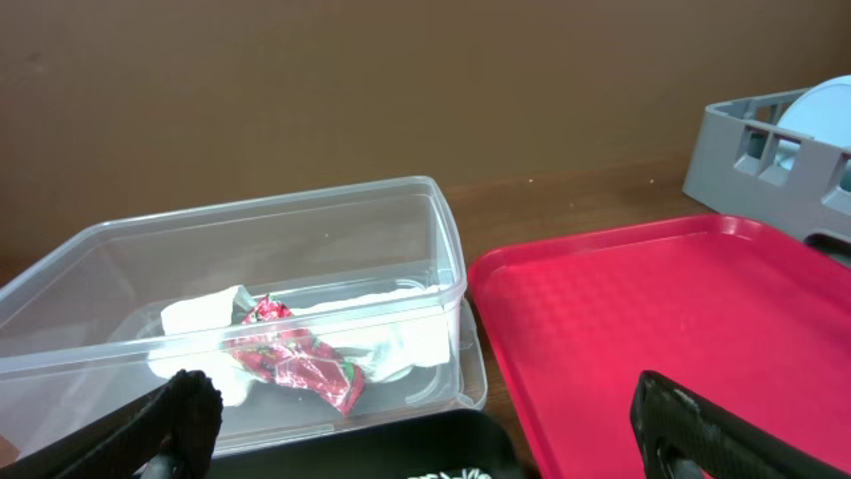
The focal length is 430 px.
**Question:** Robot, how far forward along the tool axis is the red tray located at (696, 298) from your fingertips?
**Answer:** 22.9 cm

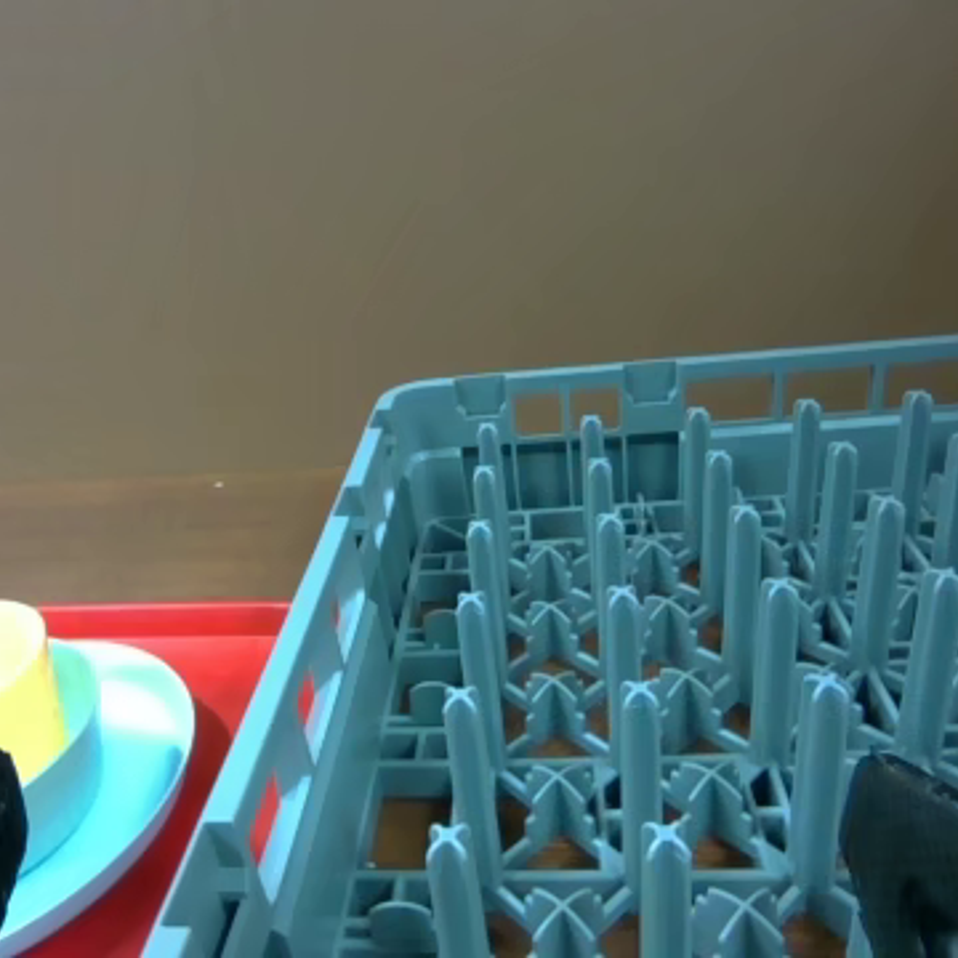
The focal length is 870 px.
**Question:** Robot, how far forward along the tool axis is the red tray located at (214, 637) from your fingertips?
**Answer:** 30.5 cm

